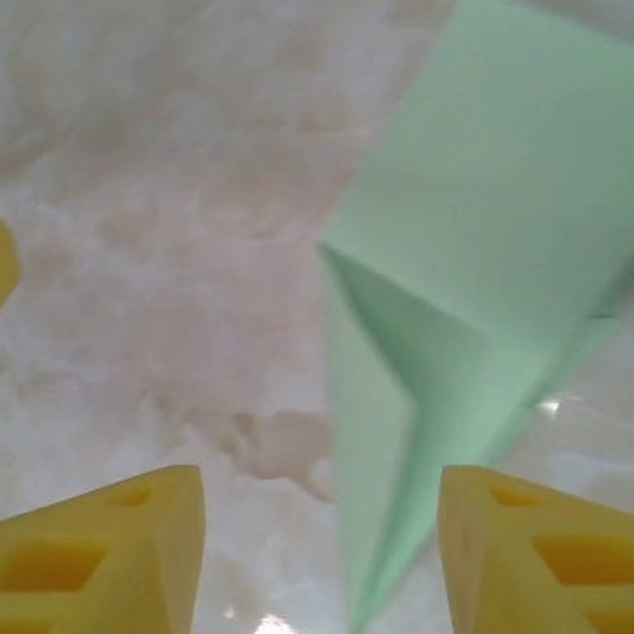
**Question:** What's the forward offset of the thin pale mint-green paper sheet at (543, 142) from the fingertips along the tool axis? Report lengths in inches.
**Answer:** Roughly 5.1 inches.

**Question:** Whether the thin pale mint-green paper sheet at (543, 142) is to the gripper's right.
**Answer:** Yes.

